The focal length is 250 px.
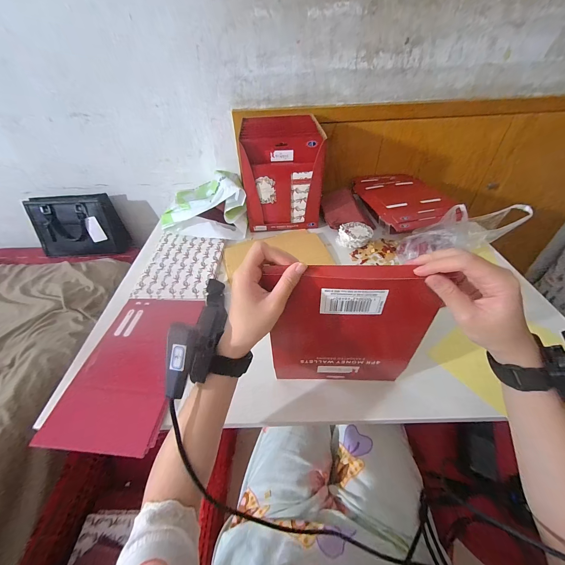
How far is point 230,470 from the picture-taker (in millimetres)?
775

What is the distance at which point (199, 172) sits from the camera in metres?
0.87

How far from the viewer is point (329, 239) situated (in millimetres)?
716

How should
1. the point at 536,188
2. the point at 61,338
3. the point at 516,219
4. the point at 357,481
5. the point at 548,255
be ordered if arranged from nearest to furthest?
1. the point at 357,481
2. the point at 516,219
3. the point at 61,338
4. the point at 536,188
5. the point at 548,255

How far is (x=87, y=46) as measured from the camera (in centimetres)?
65.9

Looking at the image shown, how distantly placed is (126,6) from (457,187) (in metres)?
1.11

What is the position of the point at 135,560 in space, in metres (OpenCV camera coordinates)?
(-0.131, 0.249, 0.227)

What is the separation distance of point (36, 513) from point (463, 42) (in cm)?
147.3

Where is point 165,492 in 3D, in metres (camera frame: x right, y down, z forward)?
(-0.124, 0.224, 0.270)

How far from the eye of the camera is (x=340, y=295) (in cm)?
27.6

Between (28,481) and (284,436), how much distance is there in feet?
1.62

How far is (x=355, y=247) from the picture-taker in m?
0.66

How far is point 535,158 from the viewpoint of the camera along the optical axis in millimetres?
957

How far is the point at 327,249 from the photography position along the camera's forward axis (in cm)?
68.0

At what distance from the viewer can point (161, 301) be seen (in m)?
0.56

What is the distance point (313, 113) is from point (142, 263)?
63.6cm

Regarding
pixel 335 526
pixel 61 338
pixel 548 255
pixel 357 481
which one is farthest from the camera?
pixel 548 255

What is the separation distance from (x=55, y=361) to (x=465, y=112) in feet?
4.28

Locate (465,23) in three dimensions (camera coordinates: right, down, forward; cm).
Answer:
(47.7, -67.3, 65.9)

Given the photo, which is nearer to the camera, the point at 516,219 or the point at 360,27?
the point at 516,219

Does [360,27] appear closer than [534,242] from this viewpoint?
Yes

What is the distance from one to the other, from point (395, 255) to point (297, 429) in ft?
1.51

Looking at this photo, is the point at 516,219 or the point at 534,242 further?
the point at 534,242
